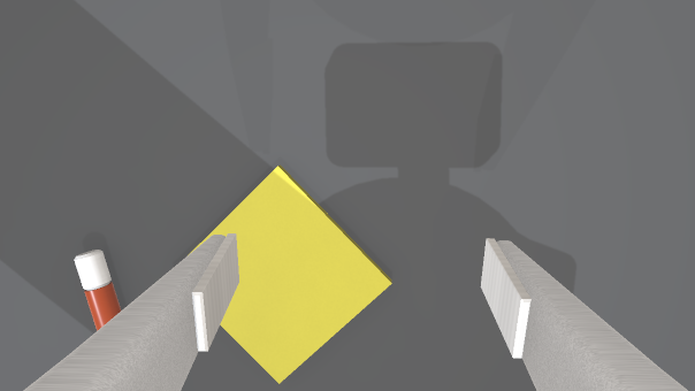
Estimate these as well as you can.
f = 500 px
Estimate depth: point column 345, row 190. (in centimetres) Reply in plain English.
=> The scene depth at point column 345, row 190 is 16.9 cm.
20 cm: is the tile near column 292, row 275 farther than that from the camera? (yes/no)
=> no
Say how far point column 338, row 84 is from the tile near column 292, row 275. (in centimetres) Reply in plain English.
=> In the real scene, point column 338, row 84 and the tile near column 292, row 275 are separated by 6.6 cm, point to point.
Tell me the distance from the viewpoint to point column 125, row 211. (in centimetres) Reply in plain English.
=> The scene depth at point column 125, row 211 is 17.7 cm.
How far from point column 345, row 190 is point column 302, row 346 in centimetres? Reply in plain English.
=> The actual distance between point column 302, row 346 and point column 345, row 190 is close to 5.7 cm.
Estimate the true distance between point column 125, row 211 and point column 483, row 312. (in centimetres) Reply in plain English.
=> As the crow flies, point column 125, row 211 to point column 483, row 312 is 13.0 cm.
